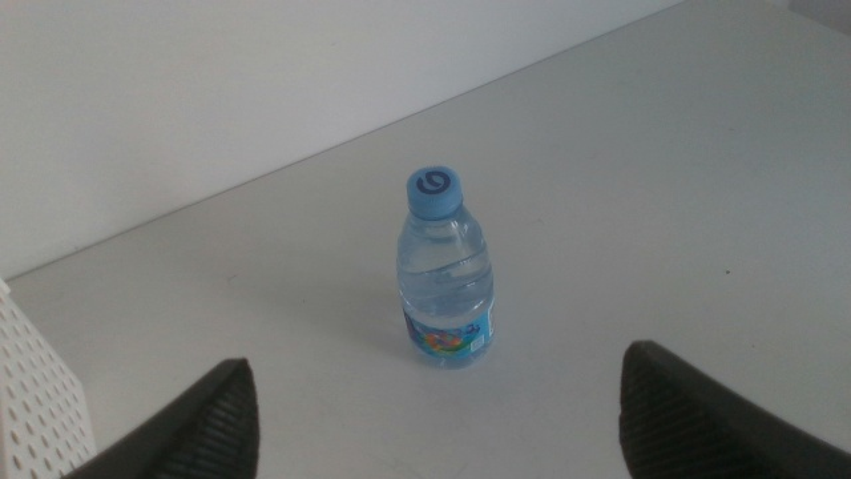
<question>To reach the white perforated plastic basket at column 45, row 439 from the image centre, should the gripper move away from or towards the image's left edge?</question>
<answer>Towards.</answer>
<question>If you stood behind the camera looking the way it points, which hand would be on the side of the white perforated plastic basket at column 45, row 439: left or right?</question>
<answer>Left.</answer>
